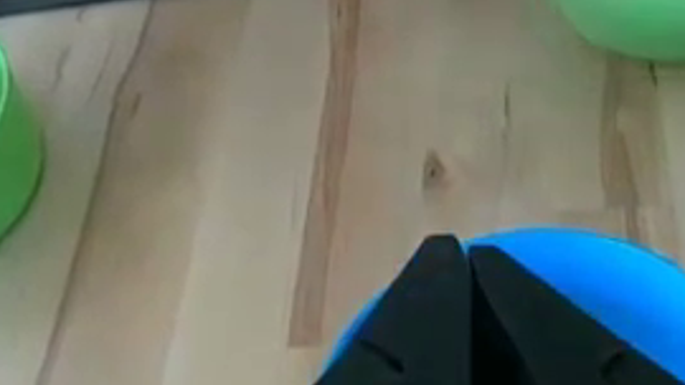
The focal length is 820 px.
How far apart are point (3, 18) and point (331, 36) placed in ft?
0.619

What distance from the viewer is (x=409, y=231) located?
295 millimetres

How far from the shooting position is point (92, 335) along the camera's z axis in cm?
31.2

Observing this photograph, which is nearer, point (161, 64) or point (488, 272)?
point (488, 272)

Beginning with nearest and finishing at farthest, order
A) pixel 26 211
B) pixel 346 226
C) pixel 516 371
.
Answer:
1. pixel 516 371
2. pixel 346 226
3. pixel 26 211

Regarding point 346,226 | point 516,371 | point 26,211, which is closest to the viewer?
point 516,371

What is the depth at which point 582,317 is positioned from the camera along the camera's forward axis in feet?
0.267

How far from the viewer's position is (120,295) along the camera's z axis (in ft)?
1.043

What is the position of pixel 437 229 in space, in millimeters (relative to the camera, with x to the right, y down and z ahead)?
(34, 13, 292)

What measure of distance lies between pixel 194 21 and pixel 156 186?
9.3 centimetres

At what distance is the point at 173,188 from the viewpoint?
1.109 feet

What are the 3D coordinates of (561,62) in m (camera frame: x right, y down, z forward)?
(0.087, -0.051, 0.316)

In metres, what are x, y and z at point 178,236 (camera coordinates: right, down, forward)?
(-0.062, 0.017, 0.324)

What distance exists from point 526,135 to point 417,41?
2.74 inches

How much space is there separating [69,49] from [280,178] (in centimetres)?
14.9

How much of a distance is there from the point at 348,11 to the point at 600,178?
0.464 feet

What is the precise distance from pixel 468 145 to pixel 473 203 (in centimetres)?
2.6

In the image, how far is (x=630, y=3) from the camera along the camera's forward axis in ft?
0.870

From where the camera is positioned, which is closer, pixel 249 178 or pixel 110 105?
pixel 249 178

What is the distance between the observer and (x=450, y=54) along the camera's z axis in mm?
334

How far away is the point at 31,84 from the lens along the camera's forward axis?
15.71 inches

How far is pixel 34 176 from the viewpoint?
0.353 m
